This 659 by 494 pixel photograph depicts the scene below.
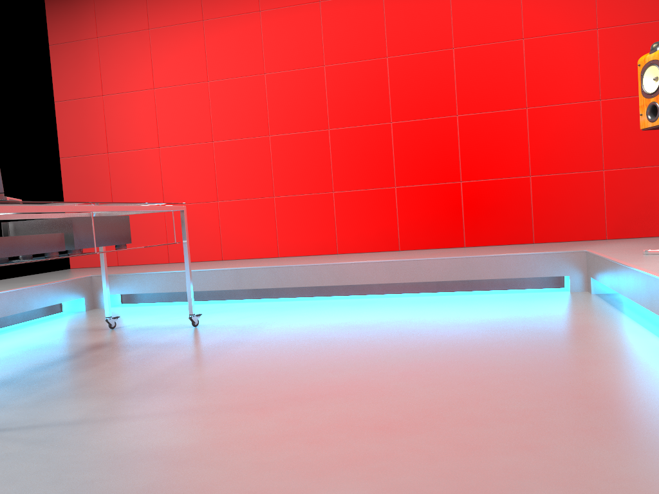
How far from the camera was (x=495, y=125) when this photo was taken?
4248 millimetres

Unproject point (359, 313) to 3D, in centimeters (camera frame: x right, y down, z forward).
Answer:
(17, 38, 324)

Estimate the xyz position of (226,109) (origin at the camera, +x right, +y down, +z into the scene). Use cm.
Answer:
(-85, -114, 473)

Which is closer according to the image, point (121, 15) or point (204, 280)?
point (204, 280)

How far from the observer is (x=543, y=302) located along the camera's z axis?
10.4 feet

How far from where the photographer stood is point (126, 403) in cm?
186

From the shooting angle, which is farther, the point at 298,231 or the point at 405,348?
the point at 298,231

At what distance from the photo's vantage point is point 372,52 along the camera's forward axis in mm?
4422

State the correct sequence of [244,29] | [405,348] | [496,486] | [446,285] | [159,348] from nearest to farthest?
[496,486]
[405,348]
[159,348]
[446,285]
[244,29]

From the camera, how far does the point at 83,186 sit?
16.7 ft

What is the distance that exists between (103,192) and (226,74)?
1.52 metres

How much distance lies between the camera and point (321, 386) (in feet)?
6.24

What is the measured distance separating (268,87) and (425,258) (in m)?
2.02

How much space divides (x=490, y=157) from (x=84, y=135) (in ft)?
11.4

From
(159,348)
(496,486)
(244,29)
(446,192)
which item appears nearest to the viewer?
(496,486)

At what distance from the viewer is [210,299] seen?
4227 millimetres

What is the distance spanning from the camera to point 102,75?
4.98m

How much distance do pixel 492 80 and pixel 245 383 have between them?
10.5 ft

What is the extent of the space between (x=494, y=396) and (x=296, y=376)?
70 cm

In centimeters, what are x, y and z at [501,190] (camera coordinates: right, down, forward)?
(129, -43, 427)

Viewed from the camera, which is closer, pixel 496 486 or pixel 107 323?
pixel 496 486

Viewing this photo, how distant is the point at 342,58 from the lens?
4477mm

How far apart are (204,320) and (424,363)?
169cm
